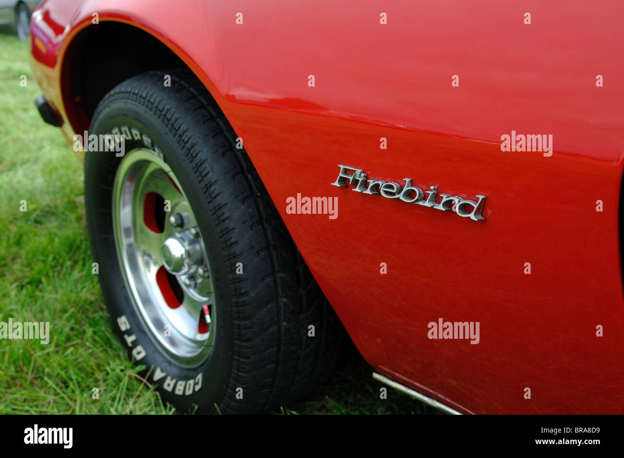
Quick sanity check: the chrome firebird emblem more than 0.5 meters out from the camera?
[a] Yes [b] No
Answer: [a]
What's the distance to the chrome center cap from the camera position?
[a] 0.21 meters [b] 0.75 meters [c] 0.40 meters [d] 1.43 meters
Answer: [d]
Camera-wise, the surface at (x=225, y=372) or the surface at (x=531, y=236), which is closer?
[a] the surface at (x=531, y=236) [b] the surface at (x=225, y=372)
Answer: [a]
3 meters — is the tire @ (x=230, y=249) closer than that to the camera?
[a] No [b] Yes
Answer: [b]
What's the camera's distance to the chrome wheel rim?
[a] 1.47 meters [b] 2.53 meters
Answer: [a]
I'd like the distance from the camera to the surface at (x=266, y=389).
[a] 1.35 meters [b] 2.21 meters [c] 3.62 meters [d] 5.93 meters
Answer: [a]
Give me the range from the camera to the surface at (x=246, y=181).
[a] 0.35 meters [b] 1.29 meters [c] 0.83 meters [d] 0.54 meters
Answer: [b]
